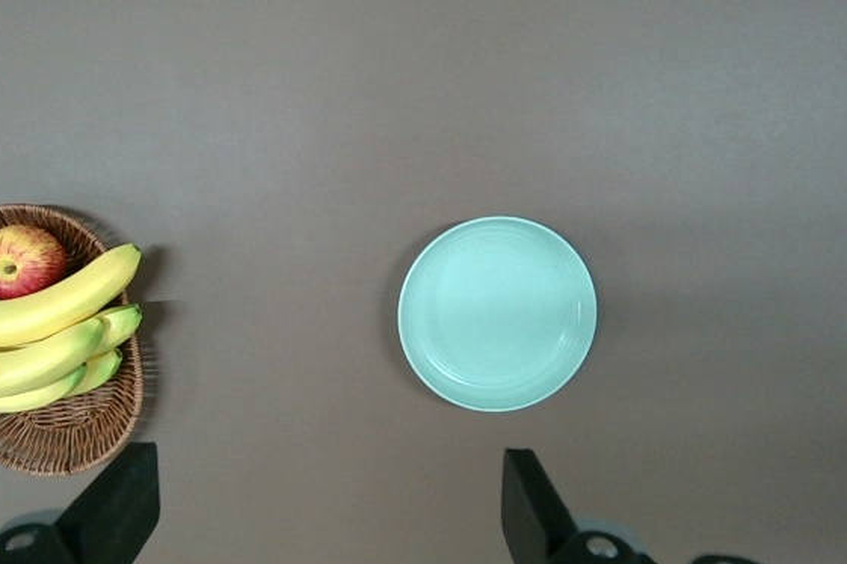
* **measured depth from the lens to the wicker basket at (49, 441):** 0.613 meters
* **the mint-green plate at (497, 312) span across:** 0.200 meters
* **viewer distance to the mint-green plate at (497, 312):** 0.603 meters
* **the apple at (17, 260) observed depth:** 0.533 meters
